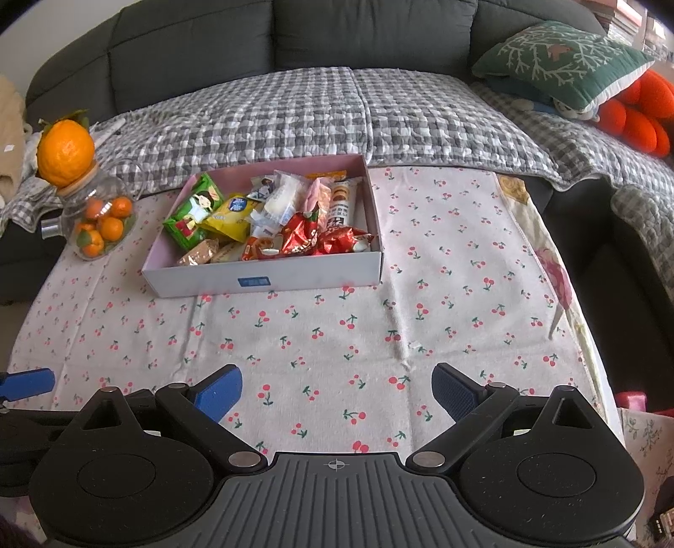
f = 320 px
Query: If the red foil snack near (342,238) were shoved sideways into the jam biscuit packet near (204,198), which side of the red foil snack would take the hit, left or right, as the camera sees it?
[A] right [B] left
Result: B
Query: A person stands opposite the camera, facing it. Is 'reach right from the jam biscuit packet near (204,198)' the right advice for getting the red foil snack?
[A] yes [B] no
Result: B
